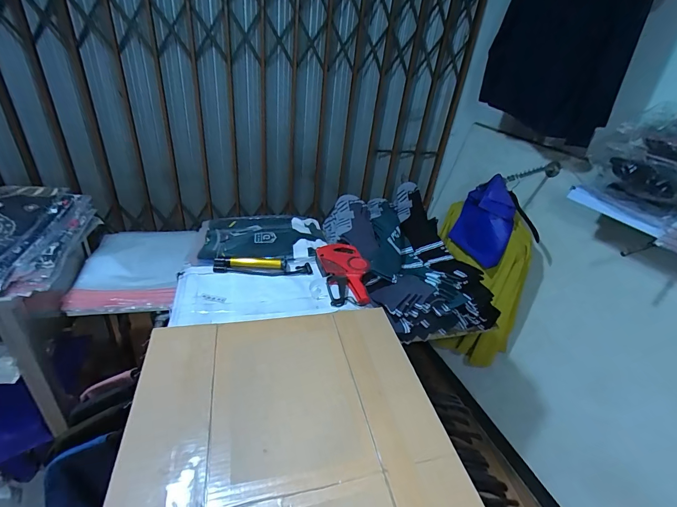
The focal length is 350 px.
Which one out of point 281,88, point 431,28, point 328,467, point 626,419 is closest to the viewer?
point 328,467

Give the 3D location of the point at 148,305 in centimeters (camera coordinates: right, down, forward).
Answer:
(-49.7, 13.5, 90.6)

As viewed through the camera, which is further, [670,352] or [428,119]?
[428,119]

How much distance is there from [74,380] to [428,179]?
209.5 centimetres

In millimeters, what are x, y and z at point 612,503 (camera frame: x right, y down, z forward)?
(1010, 921, 1277)

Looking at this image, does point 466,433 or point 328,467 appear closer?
point 328,467

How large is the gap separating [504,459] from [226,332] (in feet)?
5.023

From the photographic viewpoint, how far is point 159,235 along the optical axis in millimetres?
1215

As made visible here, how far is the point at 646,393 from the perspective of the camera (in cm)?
125.6

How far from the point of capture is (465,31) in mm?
1873

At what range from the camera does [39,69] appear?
1.540 m

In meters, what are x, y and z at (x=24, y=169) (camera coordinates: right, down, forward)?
(-1.554, -0.416, 1.718)

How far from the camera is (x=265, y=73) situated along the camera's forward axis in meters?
2.016

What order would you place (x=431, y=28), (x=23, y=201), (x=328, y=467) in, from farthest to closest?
(x=431, y=28) > (x=23, y=201) > (x=328, y=467)

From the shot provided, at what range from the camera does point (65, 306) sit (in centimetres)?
86.1

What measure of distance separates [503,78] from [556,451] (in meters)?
1.544

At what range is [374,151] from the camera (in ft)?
7.070

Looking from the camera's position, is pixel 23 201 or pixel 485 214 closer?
pixel 23 201

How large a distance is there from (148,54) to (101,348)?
1274mm

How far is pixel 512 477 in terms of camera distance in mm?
1540

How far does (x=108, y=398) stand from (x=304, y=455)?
630mm

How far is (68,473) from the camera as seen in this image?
775 millimetres

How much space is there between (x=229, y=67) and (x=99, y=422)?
5.885 feet
